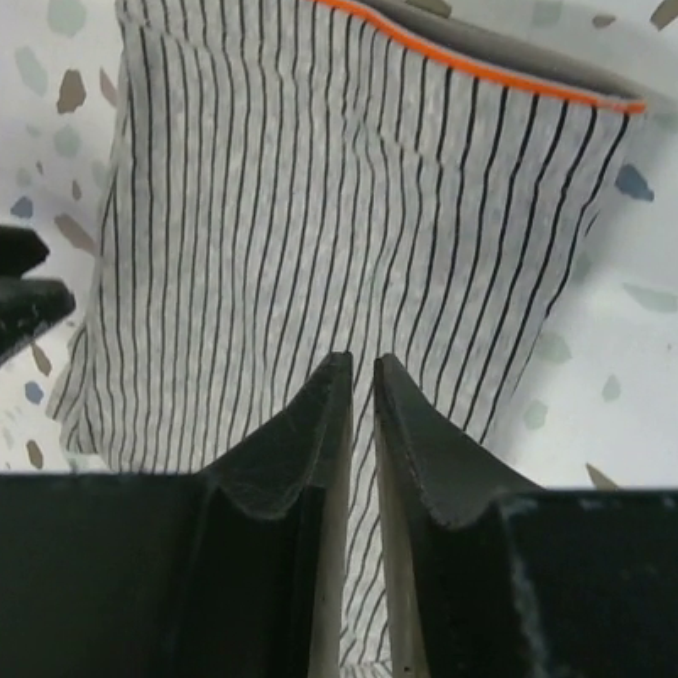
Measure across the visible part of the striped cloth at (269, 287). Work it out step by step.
True size ~ 15.6 cm
Edges: (102, 215), (512, 392)
Size in pixels = sqrt((512 - 102)**2 + (392 - 215)**2) = 447 px
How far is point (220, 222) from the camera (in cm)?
23.2
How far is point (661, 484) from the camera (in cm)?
20.1
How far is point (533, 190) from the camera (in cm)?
16.3
